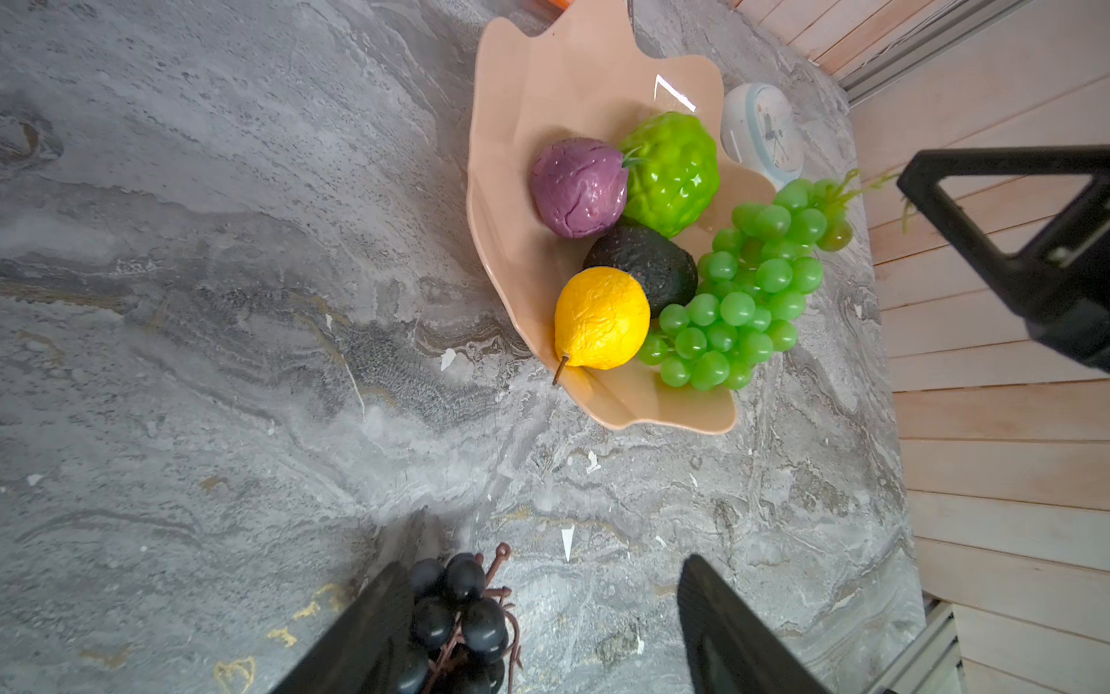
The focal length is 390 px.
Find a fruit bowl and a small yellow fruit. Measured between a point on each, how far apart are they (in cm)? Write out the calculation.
Fruit bowl: pixel (564, 82), depth ≈ 24.4 cm
Small yellow fruit: pixel (603, 314), depth ≈ 19.4 cm
Difference in the image plane ≈ 14.2 cm
Depth difference = 24.4 − 19.4 = 5.0 cm
Total distance = √(difference in the image plane² + depth difference²) = √(14.2² + 5.0²) = 15.1 cm
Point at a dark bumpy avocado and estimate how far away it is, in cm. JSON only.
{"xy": [633, 249], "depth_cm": 23.3}
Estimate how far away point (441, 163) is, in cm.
23.5
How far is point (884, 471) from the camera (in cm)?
49.3
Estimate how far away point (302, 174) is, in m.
0.197
